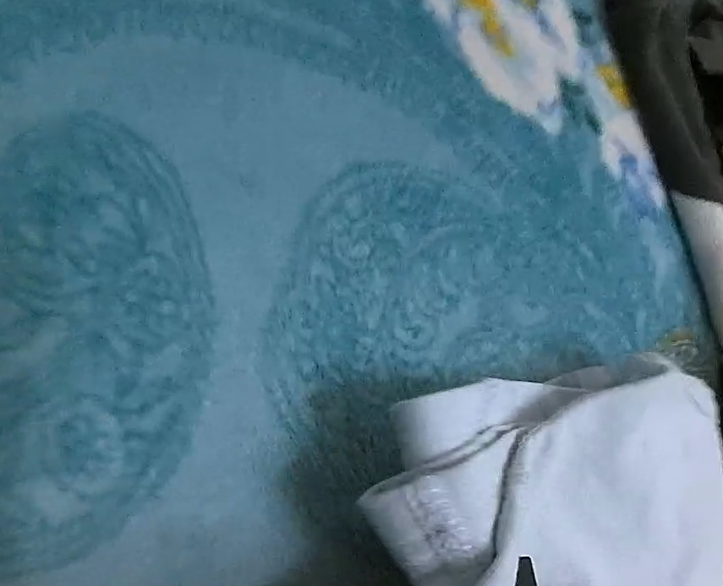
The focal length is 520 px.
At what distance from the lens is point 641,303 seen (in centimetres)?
21.4

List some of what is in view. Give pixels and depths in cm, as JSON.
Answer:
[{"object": "teal floral blanket", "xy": [124, 262], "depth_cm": 10.4}]

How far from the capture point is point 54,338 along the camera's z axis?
0.09 meters

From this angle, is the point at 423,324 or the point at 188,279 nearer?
the point at 188,279

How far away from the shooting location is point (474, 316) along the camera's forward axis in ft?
0.51

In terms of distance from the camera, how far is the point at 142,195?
10.8cm

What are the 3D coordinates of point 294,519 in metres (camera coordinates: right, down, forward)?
(-0.017, 0.052, 0.113)

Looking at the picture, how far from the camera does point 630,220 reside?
0.22 m

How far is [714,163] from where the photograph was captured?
0.25 meters

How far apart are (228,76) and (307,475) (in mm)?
103

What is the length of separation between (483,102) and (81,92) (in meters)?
0.13

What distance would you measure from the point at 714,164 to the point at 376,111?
0.731 feet

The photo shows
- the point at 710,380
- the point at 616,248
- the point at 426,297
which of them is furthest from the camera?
the point at 710,380

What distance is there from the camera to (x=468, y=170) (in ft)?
0.54

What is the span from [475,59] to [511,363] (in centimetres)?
11.5

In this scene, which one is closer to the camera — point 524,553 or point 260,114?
point 524,553

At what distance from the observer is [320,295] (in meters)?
0.13

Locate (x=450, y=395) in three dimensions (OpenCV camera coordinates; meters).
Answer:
(0.021, 0.024, 0.119)
